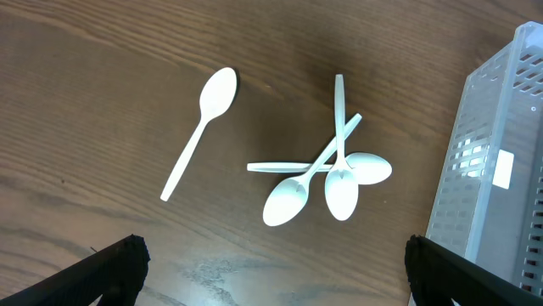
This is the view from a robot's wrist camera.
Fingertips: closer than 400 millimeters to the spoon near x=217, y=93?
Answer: Yes
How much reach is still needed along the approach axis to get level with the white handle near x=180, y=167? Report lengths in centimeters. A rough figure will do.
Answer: Around 21 centimeters
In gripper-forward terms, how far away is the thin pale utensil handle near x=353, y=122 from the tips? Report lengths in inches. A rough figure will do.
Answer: Around 10 inches
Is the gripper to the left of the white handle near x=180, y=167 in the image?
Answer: No
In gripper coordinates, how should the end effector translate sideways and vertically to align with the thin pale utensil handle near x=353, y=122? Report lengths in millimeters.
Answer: Right 96 millimeters, down 40 millimeters
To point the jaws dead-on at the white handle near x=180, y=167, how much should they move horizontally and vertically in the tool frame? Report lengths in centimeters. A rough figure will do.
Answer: Left 11 centimeters, down 8 centimeters
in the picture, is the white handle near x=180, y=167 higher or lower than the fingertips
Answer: Higher
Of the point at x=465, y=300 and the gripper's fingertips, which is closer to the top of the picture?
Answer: The gripper's fingertips
